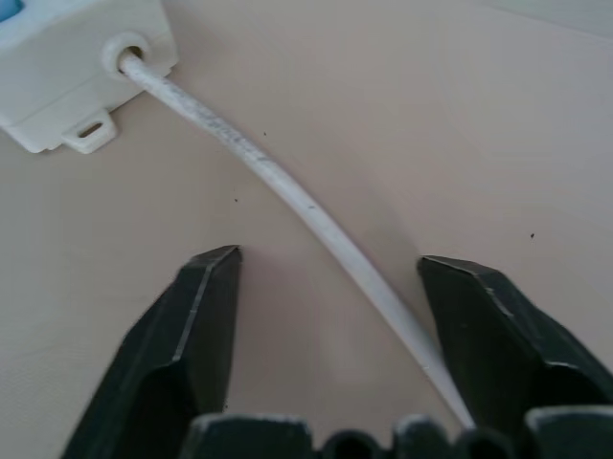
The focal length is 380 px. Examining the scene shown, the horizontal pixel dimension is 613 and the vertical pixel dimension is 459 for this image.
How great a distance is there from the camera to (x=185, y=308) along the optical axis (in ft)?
0.21

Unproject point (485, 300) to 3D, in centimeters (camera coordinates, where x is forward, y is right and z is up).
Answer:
(7.0, 3.4, -1.3)

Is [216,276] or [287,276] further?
[287,276]

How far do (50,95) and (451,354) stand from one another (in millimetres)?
134

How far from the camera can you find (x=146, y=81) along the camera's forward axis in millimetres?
120

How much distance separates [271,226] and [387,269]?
3.6 centimetres

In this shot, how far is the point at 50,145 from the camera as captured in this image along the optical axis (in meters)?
0.12

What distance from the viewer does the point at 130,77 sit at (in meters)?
0.12

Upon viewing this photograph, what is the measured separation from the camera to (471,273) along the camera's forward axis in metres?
0.08

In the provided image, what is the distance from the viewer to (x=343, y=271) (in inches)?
4.29

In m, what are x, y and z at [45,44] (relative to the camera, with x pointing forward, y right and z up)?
(0.106, -0.072, 0.052)

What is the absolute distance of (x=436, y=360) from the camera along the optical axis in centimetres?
9.2

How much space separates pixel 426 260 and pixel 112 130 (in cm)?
11.3

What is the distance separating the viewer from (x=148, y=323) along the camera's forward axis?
63 millimetres

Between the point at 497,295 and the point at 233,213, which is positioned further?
the point at 233,213

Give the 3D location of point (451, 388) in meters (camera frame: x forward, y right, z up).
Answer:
(0.088, 0.035, -0.037)

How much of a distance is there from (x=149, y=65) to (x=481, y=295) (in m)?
0.12

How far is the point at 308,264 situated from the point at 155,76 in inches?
3.03

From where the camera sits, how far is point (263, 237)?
112 mm

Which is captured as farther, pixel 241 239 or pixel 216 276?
pixel 241 239

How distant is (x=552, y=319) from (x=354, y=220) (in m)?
0.06
